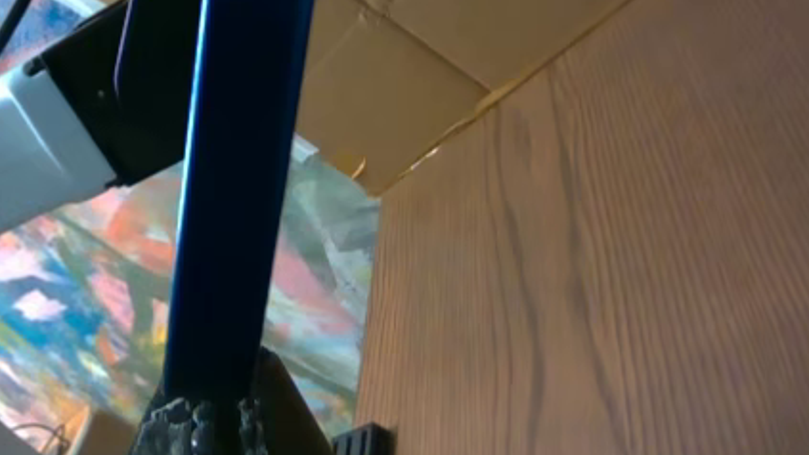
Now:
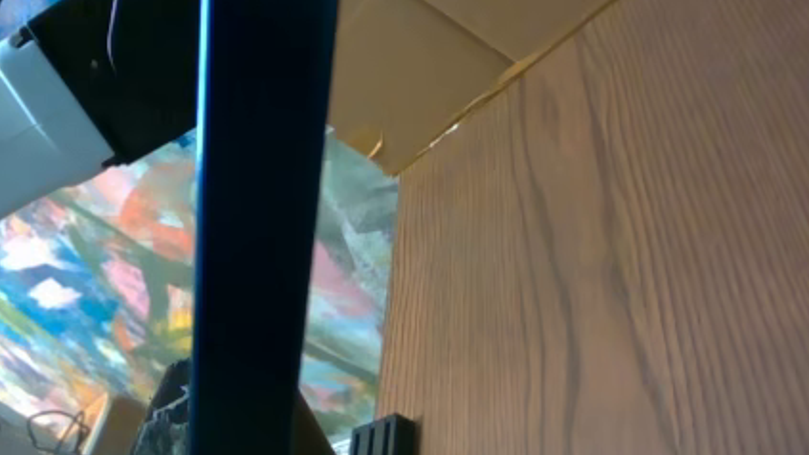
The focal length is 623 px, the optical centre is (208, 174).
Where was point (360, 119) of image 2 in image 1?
[344, 141]
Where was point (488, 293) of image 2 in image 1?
[461, 309]
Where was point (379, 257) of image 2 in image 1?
[360, 275]
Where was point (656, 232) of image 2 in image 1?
[615, 253]
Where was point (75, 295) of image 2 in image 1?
[60, 307]
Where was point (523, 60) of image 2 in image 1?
[498, 89]
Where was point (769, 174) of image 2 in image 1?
[714, 202]
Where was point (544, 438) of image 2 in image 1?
[509, 445]
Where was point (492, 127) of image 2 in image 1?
[469, 152]
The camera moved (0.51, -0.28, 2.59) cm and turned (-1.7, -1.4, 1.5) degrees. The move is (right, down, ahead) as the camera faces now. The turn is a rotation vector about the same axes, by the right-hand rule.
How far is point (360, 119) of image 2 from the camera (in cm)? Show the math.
In image 1: (344, 141)
Lens distortion: small
With the camera's turn undone = (344, 141) rotated by (1.7, 1.4, -1.5) degrees = (359, 118)
Parallax in x = 359 - 360 = -1 px, too small to triangulate
Depth: about 76.8 cm
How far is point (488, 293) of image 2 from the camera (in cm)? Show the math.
In image 1: (461, 309)
Lens distortion: small
With the camera's turn undone = (461, 309) rotated by (1.7, 1.4, -1.5) degrees = (481, 284)
Parallax in y = 284 - 293 = -9 px, too small to triangulate
Depth: about 51.9 cm
